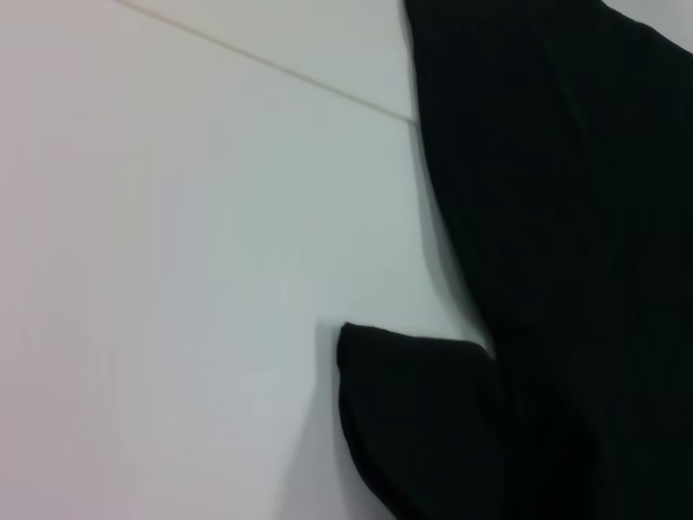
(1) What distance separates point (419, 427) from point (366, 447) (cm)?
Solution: 2.6
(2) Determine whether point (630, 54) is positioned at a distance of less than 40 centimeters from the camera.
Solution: no
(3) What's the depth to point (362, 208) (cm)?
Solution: 30.2
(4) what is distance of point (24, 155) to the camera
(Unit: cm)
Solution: 23.2
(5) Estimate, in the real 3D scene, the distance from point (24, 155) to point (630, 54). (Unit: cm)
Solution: 48.8
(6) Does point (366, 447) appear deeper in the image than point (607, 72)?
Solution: no
